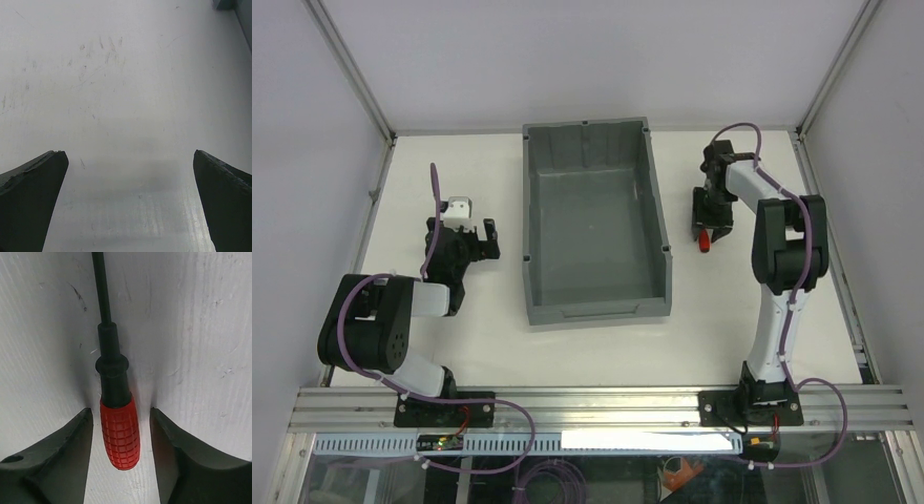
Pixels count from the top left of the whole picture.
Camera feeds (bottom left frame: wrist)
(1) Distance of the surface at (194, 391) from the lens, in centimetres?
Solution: About 14 cm.
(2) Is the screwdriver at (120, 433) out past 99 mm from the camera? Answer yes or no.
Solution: Yes.
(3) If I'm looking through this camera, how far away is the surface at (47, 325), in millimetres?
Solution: About 115 mm.
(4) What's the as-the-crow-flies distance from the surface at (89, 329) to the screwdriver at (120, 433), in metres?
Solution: About 0.06 m.
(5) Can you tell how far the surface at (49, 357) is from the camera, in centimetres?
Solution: About 13 cm.
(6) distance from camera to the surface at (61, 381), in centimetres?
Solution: About 14 cm.
